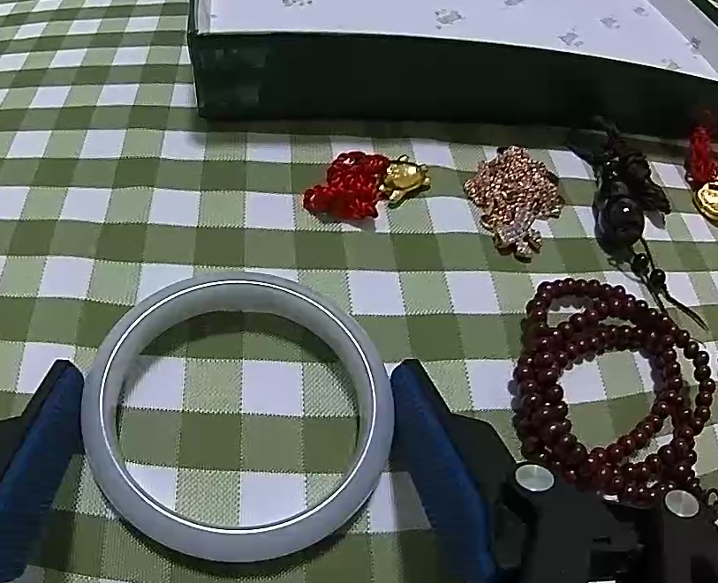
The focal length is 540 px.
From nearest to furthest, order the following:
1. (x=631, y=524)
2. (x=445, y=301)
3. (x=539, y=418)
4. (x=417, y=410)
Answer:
(x=631, y=524) < (x=417, y=410) < (x=539, y=418) < (x=445, y=301)

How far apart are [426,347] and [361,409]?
29mm

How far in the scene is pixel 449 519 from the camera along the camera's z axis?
0.277ft

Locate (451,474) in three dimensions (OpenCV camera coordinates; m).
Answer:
(0.016, 0.030, 0.086)

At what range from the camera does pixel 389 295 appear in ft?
0.498

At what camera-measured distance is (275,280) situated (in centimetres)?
13.6

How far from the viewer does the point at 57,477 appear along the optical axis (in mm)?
91

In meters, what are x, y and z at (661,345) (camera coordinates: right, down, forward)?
(0.094, 0.018, 0.148)

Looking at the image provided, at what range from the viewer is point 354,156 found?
0.533 feet

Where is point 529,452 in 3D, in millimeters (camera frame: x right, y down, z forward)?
(44, 41, 130)

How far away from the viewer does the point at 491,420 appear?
13.5 centimetres

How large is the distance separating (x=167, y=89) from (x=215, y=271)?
0.291 ft

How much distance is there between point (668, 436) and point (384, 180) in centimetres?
12.0

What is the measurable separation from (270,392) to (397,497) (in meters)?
0.040

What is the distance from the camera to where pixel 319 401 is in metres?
0.131

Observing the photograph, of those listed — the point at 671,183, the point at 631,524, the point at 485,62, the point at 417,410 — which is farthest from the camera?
the point at 671,183

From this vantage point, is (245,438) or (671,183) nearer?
(245,438)

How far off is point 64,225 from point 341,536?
11.8cm

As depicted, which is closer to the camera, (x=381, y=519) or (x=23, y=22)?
(x=381, y=519)

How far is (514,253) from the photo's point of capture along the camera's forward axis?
16.8 cm

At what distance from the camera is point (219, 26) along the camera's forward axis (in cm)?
21.4

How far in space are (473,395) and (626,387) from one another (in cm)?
5.1
